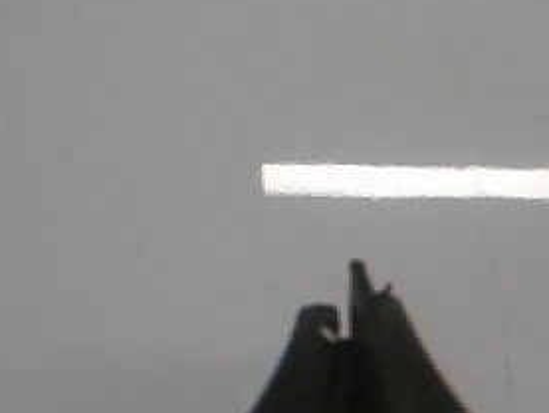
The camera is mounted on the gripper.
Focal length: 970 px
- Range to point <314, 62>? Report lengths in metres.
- 0.381 metres.
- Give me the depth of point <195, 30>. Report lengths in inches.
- 15.1 inches.
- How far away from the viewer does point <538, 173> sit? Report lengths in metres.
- 0.373 metres.
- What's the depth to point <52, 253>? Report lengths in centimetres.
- 38.3 centimetres.
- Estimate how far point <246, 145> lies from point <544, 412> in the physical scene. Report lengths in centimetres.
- 14.9 centimetres.
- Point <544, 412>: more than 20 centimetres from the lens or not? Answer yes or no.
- Yes.
